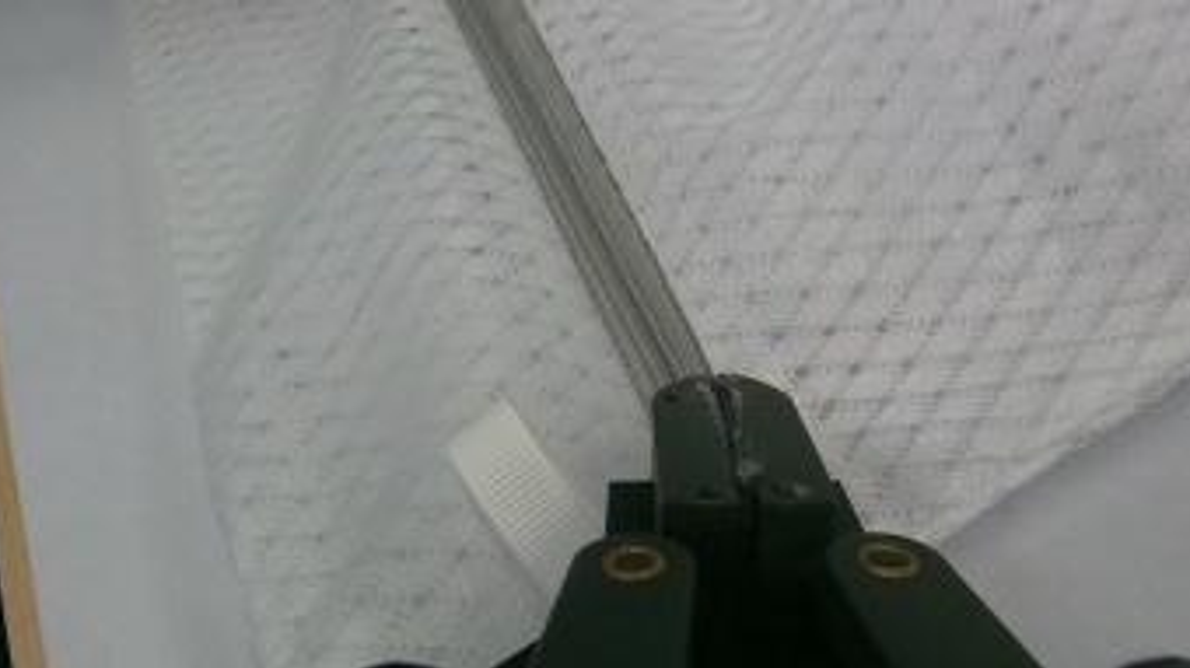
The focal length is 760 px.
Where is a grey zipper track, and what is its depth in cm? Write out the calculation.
Pixel: (586, 211)
Endpoints: (551, 202), (611, 173)
Size in pixels = √((611 − 551)² + (202 − 173)²) = 67 px
Physical size ≈ 1.2 cm
Distance from the camera = focal length × physical size ÷ size in pixels = 760 × 1.2 ÷ 67 = 13.6 cm
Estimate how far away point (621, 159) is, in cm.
14.0
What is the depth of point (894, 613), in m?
0.06
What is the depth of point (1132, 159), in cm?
11.9
